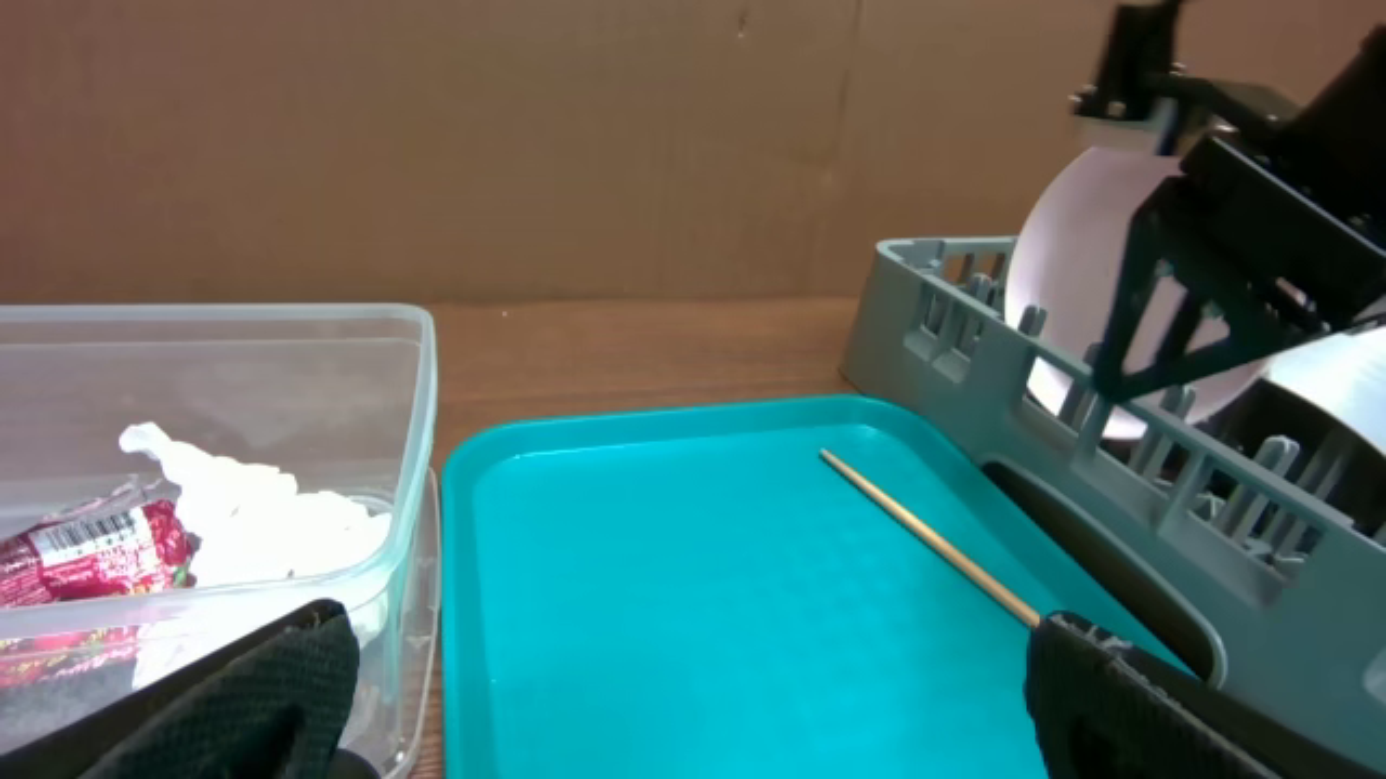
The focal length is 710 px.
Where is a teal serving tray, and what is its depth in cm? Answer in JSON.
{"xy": [709, 626], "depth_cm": 31.0}
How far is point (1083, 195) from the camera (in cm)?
45.1
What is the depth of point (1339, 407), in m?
0.336
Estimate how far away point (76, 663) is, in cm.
17.0
